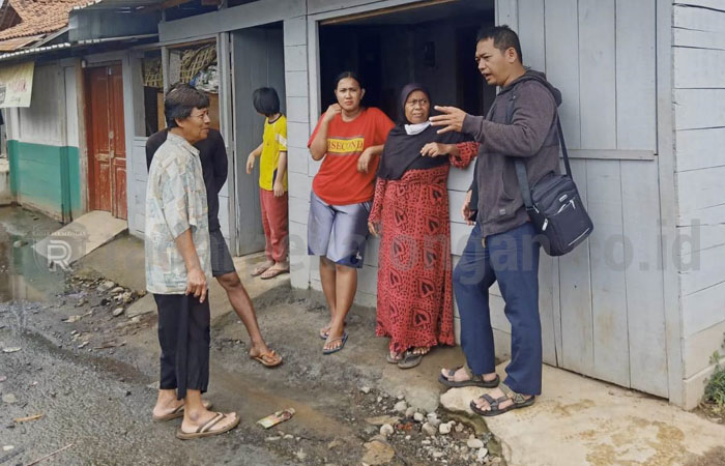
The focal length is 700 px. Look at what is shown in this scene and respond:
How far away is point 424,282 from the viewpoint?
15.5 ft

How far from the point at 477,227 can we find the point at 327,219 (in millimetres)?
1630

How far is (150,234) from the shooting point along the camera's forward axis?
3.83 m

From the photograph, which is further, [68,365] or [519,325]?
[68,365]

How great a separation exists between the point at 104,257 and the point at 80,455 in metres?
5.34

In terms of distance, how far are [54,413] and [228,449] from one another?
54.7 inches

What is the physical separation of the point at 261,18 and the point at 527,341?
4212mm

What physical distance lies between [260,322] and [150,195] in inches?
94.1

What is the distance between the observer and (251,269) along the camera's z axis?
696cm

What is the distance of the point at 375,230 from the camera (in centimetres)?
494

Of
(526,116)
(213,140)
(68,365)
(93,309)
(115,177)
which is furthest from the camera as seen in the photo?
(115,177)

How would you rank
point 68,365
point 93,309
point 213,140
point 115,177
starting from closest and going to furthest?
point 213,140
point 68,365
point 93,309
point 115,177

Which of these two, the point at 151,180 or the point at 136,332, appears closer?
the point at 151,180

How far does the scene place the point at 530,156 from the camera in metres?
3.53

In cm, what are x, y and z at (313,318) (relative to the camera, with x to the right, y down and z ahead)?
(-41, 72, 591)

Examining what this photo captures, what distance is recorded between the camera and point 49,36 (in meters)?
9.05

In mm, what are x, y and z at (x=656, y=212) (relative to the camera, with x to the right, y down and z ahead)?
(1507, -104, 3609)

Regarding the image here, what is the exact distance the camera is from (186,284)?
3822mm

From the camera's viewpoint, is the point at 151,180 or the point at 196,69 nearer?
the point at 151,180

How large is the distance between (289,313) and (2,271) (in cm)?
485

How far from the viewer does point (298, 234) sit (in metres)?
6.33

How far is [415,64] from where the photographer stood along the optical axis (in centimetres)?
817

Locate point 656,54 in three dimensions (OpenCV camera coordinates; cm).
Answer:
(146, -89, 350)
